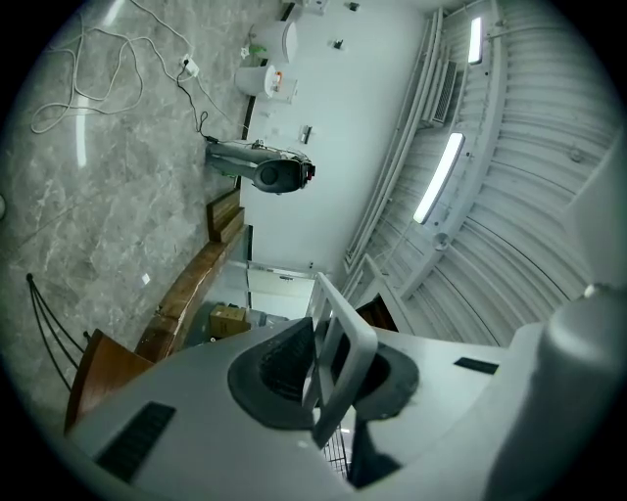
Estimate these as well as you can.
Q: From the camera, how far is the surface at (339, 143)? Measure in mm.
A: 2215mm
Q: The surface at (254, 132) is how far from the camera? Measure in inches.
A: 77.1in
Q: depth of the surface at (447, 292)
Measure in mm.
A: 1425mm
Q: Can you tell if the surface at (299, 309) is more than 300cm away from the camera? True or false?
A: true
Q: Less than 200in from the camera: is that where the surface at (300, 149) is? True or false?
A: true
